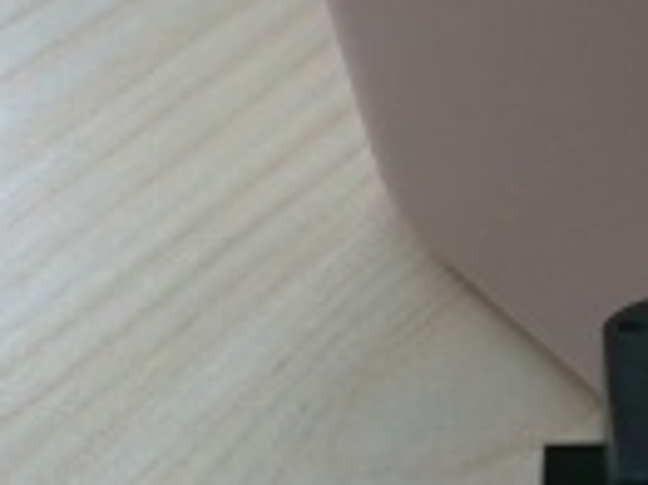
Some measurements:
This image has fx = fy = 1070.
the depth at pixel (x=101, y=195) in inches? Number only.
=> 8
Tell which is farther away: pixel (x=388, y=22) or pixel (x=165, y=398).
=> pixel (x=165, y=398)
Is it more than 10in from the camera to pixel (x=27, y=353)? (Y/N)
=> N
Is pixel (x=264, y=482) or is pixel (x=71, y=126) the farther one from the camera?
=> pixel (x=71, y=126)
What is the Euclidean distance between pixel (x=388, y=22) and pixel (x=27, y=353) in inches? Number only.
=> 3
